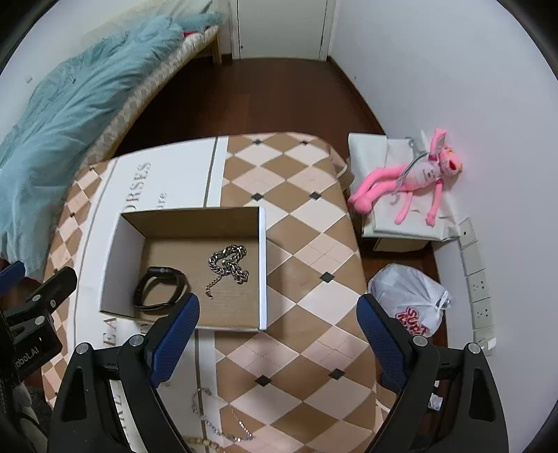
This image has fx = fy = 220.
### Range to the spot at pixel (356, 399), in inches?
Approximately 7 in

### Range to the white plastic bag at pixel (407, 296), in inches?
Approximately 21 in

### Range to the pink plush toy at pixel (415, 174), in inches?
Approximately 23 in

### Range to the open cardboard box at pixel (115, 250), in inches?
Approximately 8 in

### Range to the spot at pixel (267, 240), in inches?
Approximately 11 in

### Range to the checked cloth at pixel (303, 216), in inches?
Approximately 11 in

